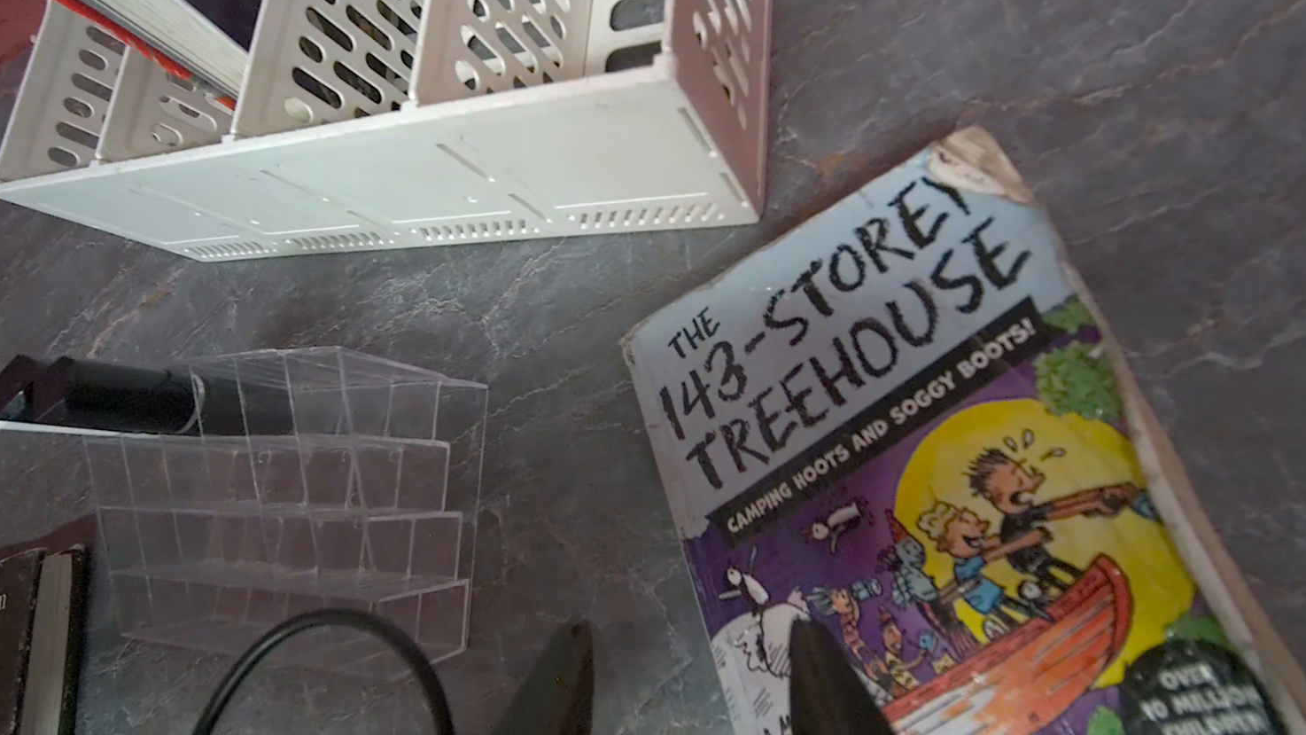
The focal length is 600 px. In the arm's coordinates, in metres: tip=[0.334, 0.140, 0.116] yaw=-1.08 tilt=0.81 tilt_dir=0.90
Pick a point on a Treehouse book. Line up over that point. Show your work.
Treehouse book: pixel (991, 535)
Going straight down, the gripper lands at: (795, 589)
Gap right in the image ≈ 0.051 m
Gap up in the image ≈ 0.015 m
Image right, in the arm's axes = (cos(yaw), sin(yaw)) = (cos(-1.08), sin(-1.08)) = (0.471, -0.882)
Image up, in the arm's axes = (-sin(yaw), cos(yaw)) = (0.882, 0.471)
Move = gap right · image right + gap up · image up = 0.051 · (0.471, -0.882) + 0.015 · (0.882, 0.471) = (0.037, -0.038) m
Target = tip + move = (0.334, 0.140) + (0.037, -0.038) = (0.371, 0.102) m
Distance to move = √(0.037² + (-0.038)²) = 0.053 m
Lined up before moving (within 0.02 m)? 0.053 ≥ 0.02, so no
